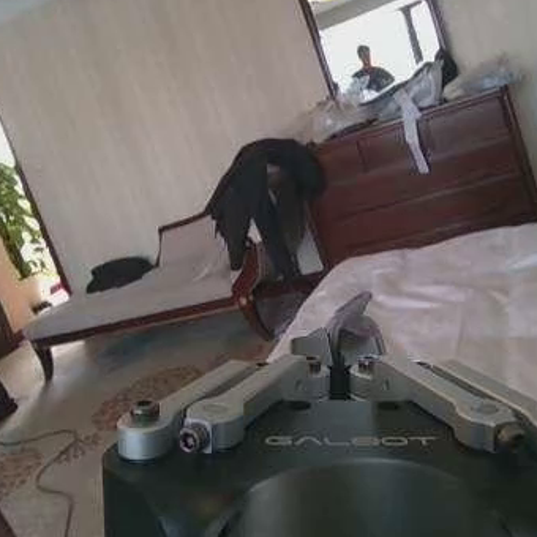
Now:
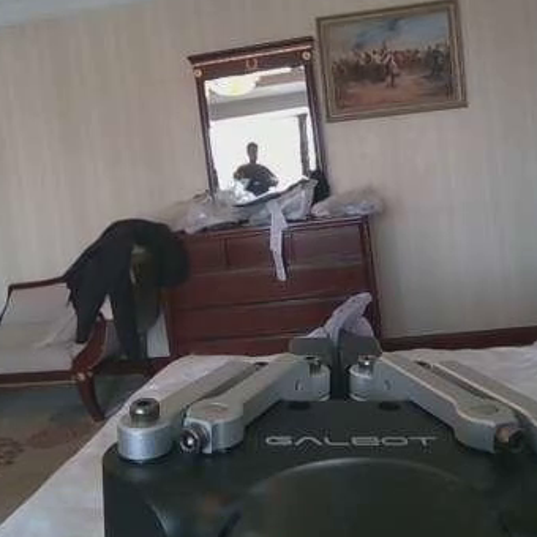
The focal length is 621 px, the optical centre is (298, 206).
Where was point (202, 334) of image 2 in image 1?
[352, 241]
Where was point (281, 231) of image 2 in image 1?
[415, 121]
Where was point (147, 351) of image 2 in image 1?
[300, 268]
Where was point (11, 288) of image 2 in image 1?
[161, 230]
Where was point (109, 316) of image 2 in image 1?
[258, 239]
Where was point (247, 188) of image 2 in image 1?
[368, 86]
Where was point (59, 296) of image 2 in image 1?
[206, 229]
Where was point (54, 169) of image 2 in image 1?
[175, 108]
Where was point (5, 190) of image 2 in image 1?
[135, 138]
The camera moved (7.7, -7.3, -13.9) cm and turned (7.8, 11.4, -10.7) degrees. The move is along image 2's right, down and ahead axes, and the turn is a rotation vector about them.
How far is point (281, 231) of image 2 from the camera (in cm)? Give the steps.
Same point in image 1: (415, 121)
Lens distortion: small
Corrected for the turn = (415, 121) rotated by (-7.8, -11.4, 10.7) degrees = (296, 218)
Shift in x = 296 - 281 = 15 px
Pixels from centre = 296 - 298 = -2 px
Depth = (focal length * move right - pixels from centre * move ahead) / shift = (621 * 7.7 - (-2) * (-13.9)) / 15 = (4781.7 - 27.8) / 15 = 4753.9 / 15 = 316.9 cm
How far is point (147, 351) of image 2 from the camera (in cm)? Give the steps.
Same point in image 1: (300, 268)
Lens distortion: small
Corrected for the turn = (300, 268) rotated by (-7.8, -11.4, 10.7) degrees = (154, 345)
Shift in x = 154 - 147 = 7 px, too small to triangulate
Depth by eye: about 354.7 cm
